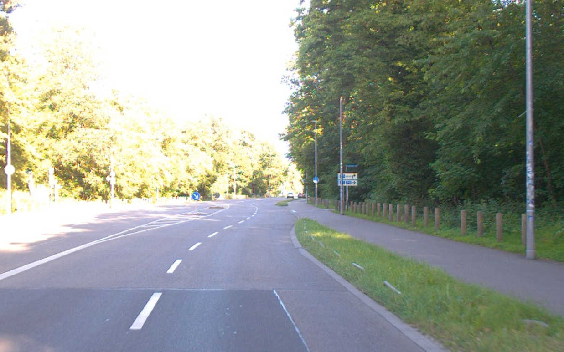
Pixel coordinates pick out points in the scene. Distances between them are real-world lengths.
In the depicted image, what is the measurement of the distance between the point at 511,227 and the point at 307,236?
624 cm

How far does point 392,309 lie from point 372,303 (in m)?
0.60

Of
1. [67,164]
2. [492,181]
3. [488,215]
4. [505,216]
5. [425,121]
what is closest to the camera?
[505,216]

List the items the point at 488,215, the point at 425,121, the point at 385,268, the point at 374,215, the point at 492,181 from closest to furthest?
the point at 385,268 → the point at 488,215 → the point at 492,181 → the point at 425,121 → the point at 374,215

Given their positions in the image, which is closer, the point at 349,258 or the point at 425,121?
the point at 349,258

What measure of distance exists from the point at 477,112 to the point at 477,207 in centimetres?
382

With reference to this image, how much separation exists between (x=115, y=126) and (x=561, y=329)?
216 feet

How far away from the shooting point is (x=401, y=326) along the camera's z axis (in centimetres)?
890

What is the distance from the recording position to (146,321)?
8821 mm

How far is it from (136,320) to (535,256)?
36.3 ft

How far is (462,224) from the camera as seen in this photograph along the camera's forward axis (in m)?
23.9

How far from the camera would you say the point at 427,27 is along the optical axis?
31611 millimetres

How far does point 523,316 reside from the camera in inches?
341

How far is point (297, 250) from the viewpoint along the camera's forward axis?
20410 millimetres

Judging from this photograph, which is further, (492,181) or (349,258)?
(492,181)

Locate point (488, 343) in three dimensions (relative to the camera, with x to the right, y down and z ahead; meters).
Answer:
(2.03, 1.58, 7.35)

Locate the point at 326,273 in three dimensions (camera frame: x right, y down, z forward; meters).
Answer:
(0.88, 1.84, 14.53)

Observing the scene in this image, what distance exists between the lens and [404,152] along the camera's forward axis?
1458 inches

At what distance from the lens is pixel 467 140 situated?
28.9m

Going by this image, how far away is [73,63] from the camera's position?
70.7 metres

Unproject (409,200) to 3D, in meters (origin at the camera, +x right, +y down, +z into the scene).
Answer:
(6.23, 1.14, 36.34)

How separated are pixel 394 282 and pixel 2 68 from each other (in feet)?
111
